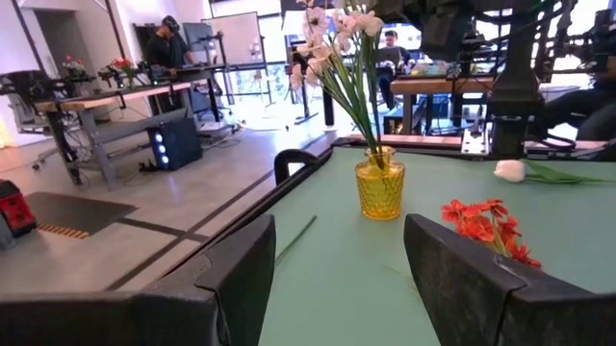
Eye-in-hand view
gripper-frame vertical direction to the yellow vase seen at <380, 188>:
down
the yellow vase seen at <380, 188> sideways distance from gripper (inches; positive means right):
3.5
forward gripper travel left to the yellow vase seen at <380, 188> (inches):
12.7
